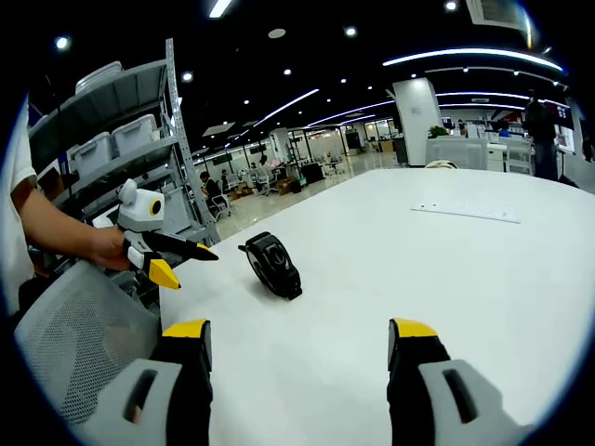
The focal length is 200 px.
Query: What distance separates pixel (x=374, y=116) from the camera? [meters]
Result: 4.97 meters
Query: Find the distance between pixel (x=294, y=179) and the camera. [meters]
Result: 4.62 meters
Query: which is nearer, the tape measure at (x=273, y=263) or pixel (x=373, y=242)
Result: the tape measure at (x=273, y=263)
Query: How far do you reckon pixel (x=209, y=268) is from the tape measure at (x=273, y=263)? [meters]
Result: 0.25 meters
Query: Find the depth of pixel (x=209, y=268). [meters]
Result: 0.43 meters
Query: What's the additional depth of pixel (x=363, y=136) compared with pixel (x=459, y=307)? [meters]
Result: 5.11 meters
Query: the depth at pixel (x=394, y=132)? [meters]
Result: 4.83 meters
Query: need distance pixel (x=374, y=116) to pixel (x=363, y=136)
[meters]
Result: 0.76 meters
